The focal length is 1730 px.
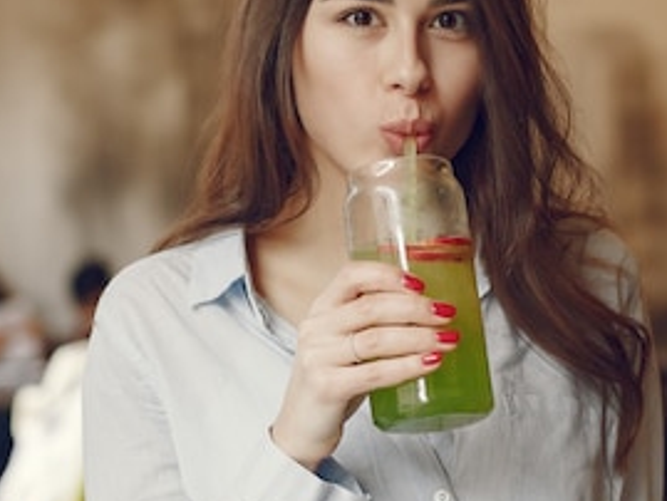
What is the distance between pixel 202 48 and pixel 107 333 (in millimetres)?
6660

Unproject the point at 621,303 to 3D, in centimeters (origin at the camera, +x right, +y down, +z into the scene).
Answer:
(25, 5, 150)

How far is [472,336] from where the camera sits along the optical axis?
4.44 feet

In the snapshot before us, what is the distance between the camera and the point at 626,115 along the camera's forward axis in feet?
26.9

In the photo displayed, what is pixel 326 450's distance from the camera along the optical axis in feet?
4.10

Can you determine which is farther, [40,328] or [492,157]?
[40,328]

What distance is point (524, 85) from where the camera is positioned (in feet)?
4.68

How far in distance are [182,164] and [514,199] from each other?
21.1ft

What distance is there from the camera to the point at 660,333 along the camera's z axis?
8219 millimetres

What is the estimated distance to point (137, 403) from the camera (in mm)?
1365

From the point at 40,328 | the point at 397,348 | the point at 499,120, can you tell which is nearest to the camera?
the point at 397,348

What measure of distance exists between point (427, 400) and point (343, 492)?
0.35 feet

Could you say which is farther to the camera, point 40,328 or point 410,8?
point 40,328

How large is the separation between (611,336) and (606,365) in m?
0.03

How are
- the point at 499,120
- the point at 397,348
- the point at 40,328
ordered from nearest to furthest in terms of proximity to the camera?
the point at 397,348
the point at 499,120
the point at 40,328

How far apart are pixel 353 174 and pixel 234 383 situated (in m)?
0.19

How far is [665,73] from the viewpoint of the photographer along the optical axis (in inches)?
324

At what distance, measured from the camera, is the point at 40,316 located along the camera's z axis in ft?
25.3

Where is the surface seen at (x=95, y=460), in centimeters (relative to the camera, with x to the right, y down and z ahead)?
(-19, 17, 136)

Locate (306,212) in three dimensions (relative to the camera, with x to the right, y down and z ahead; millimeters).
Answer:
(-24, -33, 1498)

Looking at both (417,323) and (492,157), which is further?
(492,157)

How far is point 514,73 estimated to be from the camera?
141 cm

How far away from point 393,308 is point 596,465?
0.30 meters
